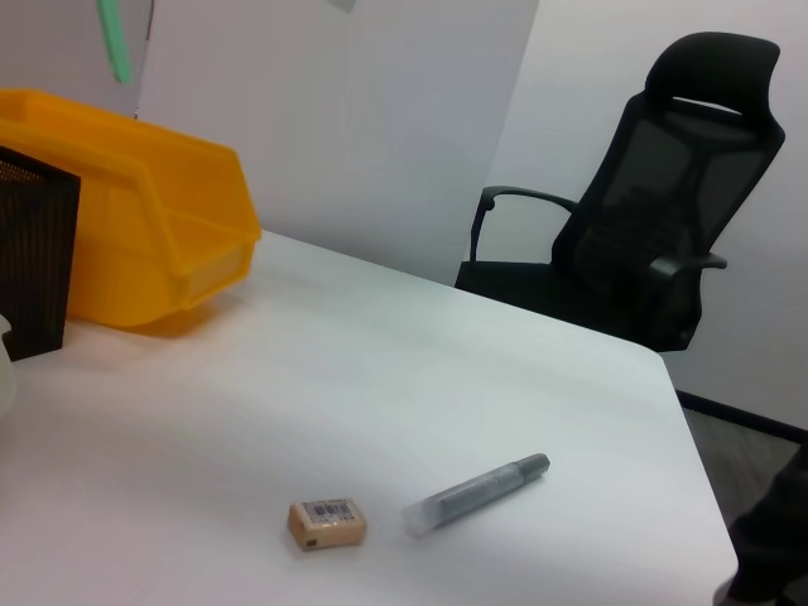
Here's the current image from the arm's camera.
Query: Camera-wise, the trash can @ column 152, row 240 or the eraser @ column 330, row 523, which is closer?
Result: The eraser sits closer.
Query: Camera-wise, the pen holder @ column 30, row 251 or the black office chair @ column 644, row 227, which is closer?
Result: The pen holder sits closer.
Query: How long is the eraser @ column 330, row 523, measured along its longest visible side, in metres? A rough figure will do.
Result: close to 0.03 metres
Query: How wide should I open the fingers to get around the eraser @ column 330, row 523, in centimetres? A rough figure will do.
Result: Just about 2 centimetres.
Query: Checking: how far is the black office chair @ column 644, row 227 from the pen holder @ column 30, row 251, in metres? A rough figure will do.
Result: Roughly 1.98 metres in a straight line.
